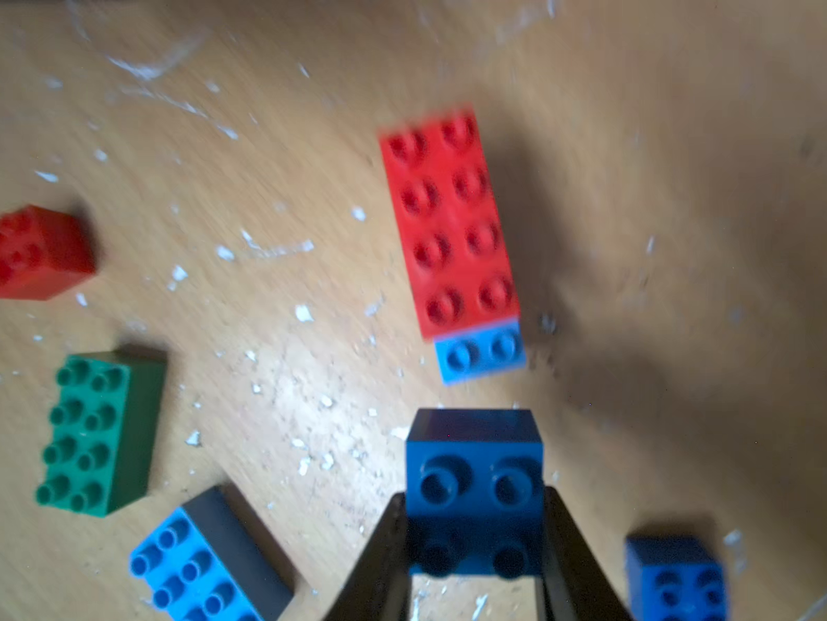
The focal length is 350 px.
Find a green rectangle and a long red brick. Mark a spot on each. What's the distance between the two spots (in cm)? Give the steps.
Green rectangle: at (99, 434), depth ≈ 15.9 cm
Long red brick: at (451, 223), depth ≈ 10.8 cm
Offset in the image plane ≈ 17.8 cm
Depth offset = 15.9 − 10.8 = 5.1 cm
Total distance = √(offset in the image plane² + depth offset²) = √(17.8² + 5.1²) = 18.5 cm
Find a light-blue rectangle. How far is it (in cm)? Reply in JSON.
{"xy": [203, 564], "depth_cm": 15.0}
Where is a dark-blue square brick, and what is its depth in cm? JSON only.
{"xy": [474, 477], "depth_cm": 8.2}
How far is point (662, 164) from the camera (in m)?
0.159
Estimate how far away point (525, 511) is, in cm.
8.1
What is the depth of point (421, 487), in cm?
8.1
